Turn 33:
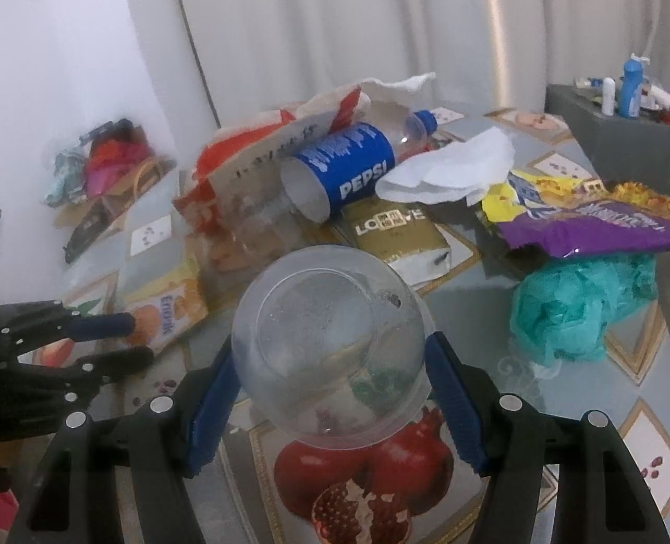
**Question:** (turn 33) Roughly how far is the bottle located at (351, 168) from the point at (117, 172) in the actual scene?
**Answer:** 117.4 cm

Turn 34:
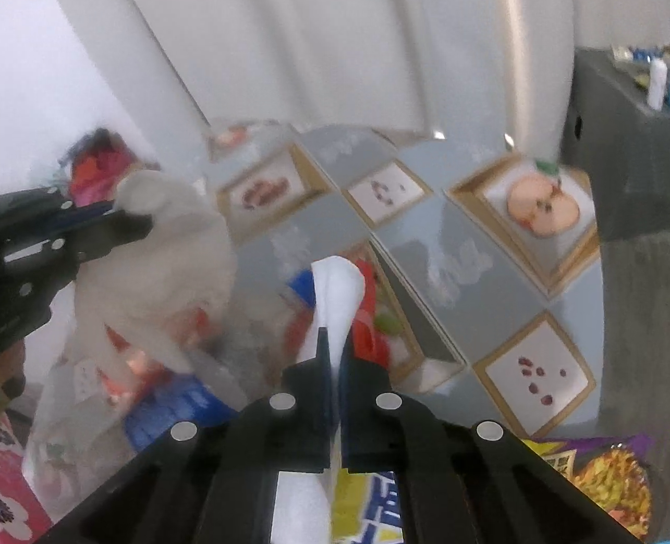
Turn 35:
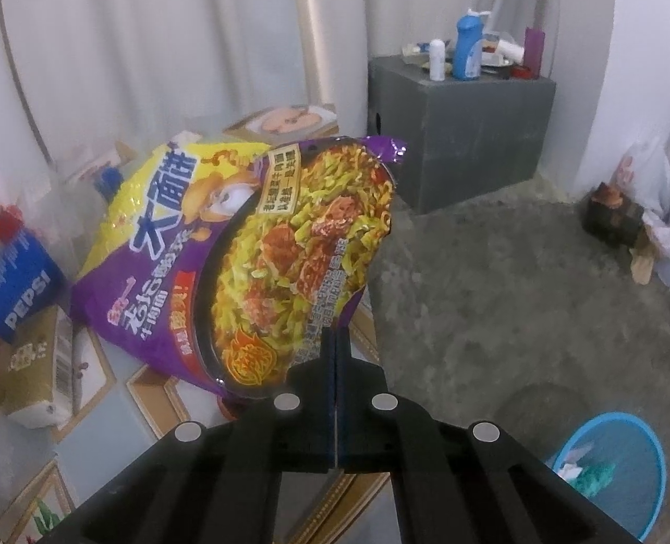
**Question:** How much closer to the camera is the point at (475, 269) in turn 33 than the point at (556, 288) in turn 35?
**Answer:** 45.3 cm

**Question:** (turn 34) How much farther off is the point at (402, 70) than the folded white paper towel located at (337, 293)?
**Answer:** 67.6 cm

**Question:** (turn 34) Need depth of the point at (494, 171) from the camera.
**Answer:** 23.2 cm

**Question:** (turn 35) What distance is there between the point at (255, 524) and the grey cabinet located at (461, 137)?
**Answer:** 86.6 cm

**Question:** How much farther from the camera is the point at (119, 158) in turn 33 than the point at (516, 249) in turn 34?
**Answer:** 79.0 cm

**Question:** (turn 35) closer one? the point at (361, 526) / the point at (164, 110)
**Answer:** The point at (361, 526)

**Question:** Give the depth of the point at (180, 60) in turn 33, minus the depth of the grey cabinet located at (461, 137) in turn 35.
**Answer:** 26.0 cm

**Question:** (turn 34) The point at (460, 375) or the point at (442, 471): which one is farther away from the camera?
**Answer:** The point at (460, 375)

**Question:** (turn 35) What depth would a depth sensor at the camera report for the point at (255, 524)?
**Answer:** 4.0 cm

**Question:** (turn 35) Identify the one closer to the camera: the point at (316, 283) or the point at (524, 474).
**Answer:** The point at (524, 474)

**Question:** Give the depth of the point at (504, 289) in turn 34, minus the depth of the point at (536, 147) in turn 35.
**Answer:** -68.7 cm

